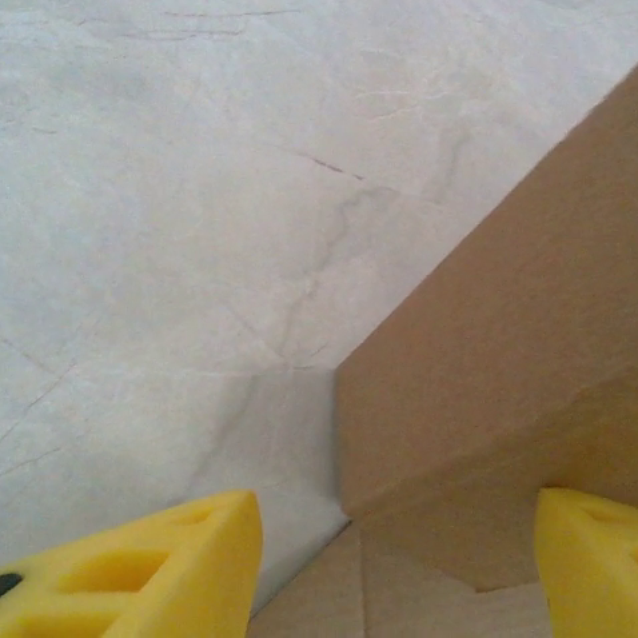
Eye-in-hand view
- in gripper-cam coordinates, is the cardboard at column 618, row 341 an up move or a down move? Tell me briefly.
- That's a move up.
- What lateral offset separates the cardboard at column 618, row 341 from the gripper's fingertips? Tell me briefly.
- Estimate: 2.9 cm right.
